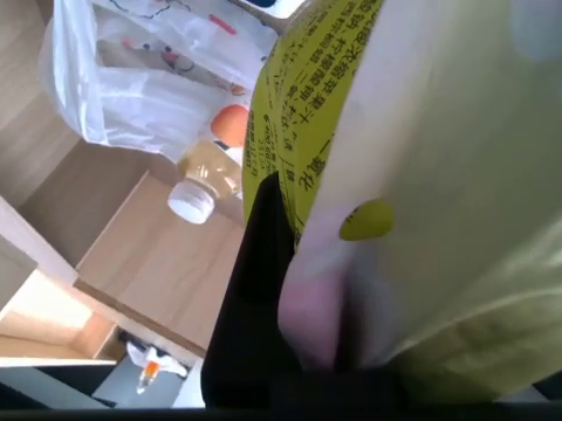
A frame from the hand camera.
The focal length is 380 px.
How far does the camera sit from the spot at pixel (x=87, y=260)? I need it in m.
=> 0.662 meters
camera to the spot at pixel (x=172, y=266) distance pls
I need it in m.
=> 0.712 meters
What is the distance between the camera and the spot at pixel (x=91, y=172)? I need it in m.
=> 0.705 meters
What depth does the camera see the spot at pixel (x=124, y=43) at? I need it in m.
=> 0.414 meters
